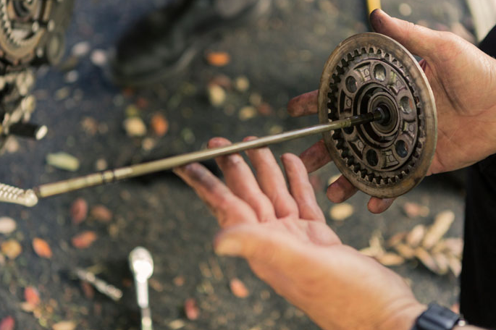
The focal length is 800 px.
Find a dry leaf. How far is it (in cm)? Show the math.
Position in the image: (438, 228)
Edges: (424, 247), (451, 210)
Apparent span = √((451 - 424)² + (247 - 210)²) = 46 px
True span ≈ 5.9 cm
Distance from the camera = focal length · true span / apparent span = 800 · 5.9 / 46 = 102.6 cm
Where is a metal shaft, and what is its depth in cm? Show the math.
Position in the image: (195, 156)
Edges: (36, 194), (381, 113)
Apparent span = √((381 - 36)² + (194 - 113)²) = 354 px
True span ≈ 27.5 cm
Distance from the camera = focal length · true span / apparent span = 800 · 27.5 / 354 = 62.1 cm
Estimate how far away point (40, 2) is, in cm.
78.2
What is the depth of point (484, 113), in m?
0.722
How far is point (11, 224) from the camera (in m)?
0.972
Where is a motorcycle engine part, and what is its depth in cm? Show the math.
Position in the image: (387, 137)
Edges: (362, 33), (395, 195)
Apparent span = √((395 - 362)² + (195 - 33)²) = 165 px
True span ≈ 14.2 cm
Distance from the camera = focal length · true span / apparent span = 800 · 14.2 / 165 = 68.8 cm
